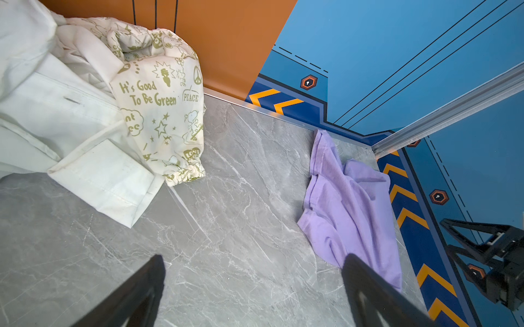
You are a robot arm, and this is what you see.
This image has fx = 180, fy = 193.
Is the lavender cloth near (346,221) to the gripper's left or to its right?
Right.

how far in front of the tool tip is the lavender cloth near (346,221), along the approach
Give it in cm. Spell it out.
Twenty-eight centimetres.

